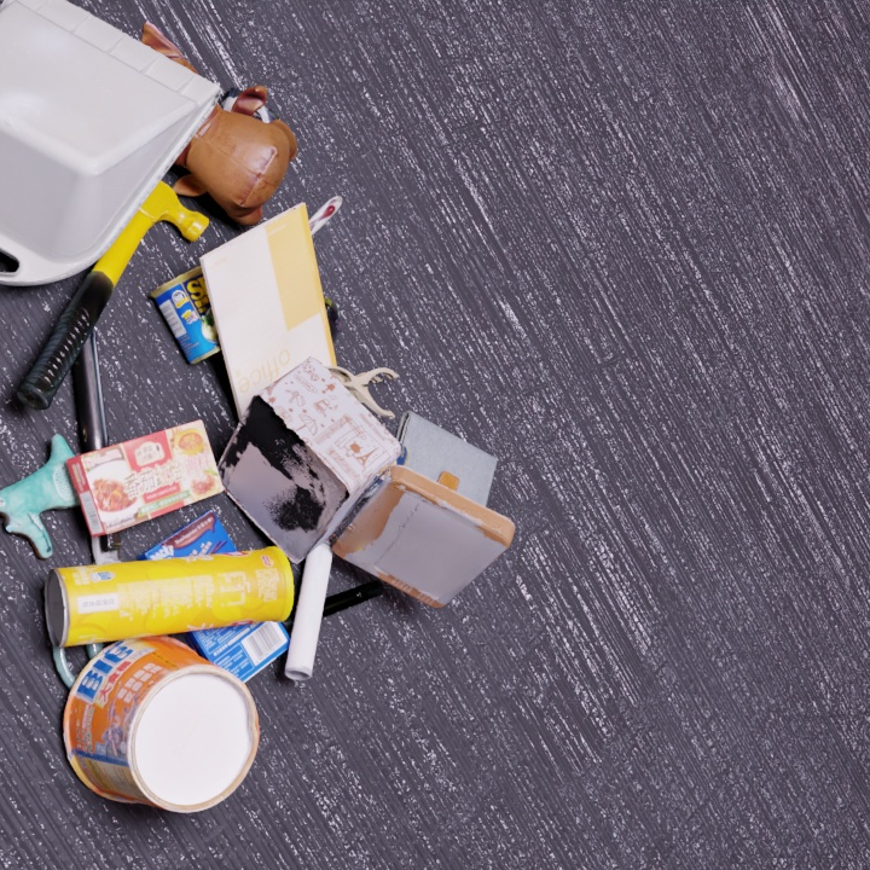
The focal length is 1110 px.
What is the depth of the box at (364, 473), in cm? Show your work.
Edges: (242, 418), (495, 559)
True span across the line of sight ≈ 27.6 cm
Span in pixels = √((495 − 242)² + (559 − 418)²) = 290 px
Distance from the camera = focal length × true span ÷ span in pixels = 1110 × 27.6 ÷ 290 = 105.6 cm
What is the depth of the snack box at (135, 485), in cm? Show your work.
Edges: (78, 500), (214, 457)
True span across the line of sight ≈ 13.3 cm
Span in pixels = √((214 − 78)² + (500 − 457)²) = 143 px
Distance from the camera = focal length × true span ÷ span in pixels = 1110 × 13.3 ÷ 143 = 103.2 cm
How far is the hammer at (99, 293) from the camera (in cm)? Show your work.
Edges: (183, 205), (22, 406)
True span across the line of sight ≈ 24.4 cm
Span in pixels = √((183 − 22)² + (406 − 205)²) = 258 px
Distance from the camera = focal length × true span ÷ span in pixels = 1110 × 24.4 ÷ 258 = 105.0 cm
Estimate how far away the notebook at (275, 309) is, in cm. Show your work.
Edges: (305, 204), (240, 415)
True span across the line of sight ≈ 22.4 cm
Span in pixels = √((305 − 240)² + (415 − 204)²) = 221 px
Distance from the camera = focal length × true span ÷ span in pixels = 1110 × 22.4 ÷ 221 = 112.5 cm
